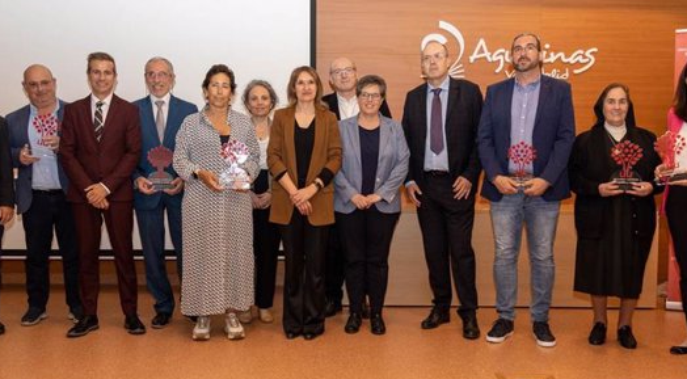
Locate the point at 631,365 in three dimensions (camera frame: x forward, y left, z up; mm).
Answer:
(3975, -1646, -1004)

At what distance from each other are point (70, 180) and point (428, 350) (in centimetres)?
253

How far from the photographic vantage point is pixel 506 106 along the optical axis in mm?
4274

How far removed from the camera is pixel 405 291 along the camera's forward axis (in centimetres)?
542

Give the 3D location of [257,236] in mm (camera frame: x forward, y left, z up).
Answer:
(4831, 597, -328)

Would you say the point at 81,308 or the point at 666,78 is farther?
the point at 666,78

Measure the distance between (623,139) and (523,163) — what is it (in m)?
0.64

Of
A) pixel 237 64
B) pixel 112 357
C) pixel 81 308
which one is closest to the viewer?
pixel 112 357

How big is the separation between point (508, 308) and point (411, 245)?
1127 mm

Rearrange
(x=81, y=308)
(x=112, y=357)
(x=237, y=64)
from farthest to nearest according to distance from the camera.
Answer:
1. (x=237, y=64)
2. (x=81, y=308)
3. (x=112, y=357)

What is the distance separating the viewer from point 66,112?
4517mm

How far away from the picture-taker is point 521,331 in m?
4.68

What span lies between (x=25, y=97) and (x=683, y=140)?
17.6 ft

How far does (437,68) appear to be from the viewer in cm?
437

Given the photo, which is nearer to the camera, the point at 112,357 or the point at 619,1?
the point at 112,357

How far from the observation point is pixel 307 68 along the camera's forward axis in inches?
174

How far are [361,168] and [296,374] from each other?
1362mm

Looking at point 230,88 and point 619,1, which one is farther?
point 619,1

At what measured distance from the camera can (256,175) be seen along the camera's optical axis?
4467 millimetres

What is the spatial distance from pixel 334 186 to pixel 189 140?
3.17 feet

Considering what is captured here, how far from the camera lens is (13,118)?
4.89 m

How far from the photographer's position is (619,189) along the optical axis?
4.07 metres

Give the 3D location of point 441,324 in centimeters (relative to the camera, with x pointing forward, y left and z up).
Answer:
(480, -67, -93)
